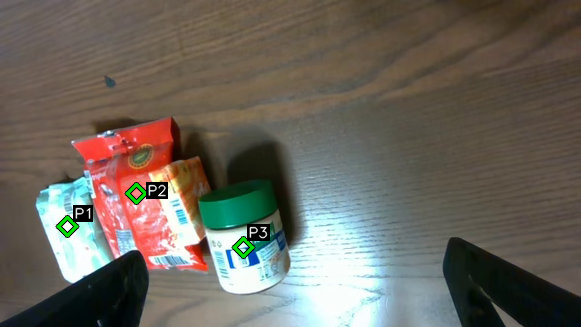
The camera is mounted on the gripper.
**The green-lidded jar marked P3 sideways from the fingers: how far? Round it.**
Left 4 centimeters.

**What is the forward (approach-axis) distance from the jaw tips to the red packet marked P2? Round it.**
17 centimeters.

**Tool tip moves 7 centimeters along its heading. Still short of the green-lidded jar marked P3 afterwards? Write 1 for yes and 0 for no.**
1

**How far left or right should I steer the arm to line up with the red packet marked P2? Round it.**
Left 15 centimeters.

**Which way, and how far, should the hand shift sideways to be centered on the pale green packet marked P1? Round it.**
Left 26 centimeters.

